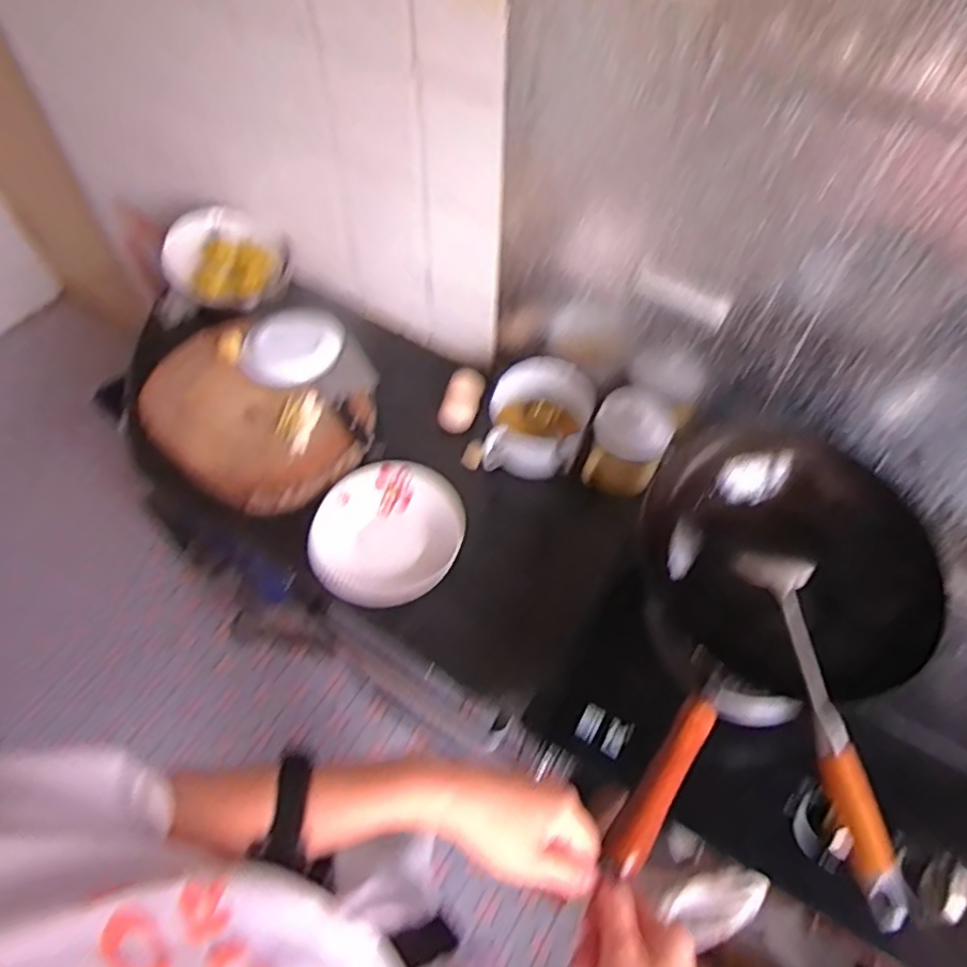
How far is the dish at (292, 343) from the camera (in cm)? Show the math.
Edge pixels: (241, 348), (343, 348)
Real size ≈ 15.2 cm
Size in pixels = 343 - 241 = 102 px
Focal length ≈ 660 px
Depth = focal length × real size / size in pixels = 660 × 15.2 / 102 = 98.4 cm
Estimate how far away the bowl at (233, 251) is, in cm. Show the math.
Edge pixels: (160, 258), (289, 258)
Real size ≈ 21.5 cm
Size in pixels = 289 - 160 = 129 px
Depth = focal length × real size / size in pixels = 660 × 21.5 / 129 = 110.0 cm
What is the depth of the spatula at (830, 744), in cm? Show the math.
Edge pixels: (766, 553), (907, 918)
Real size ≈ 34.5 cm
Size in pixels = √((907 - 766)² + (918 - 553)²) = 391 px
Depth = focal length × real size / size in pixels = 660 × 34.5 / 391 = 58.2 cm
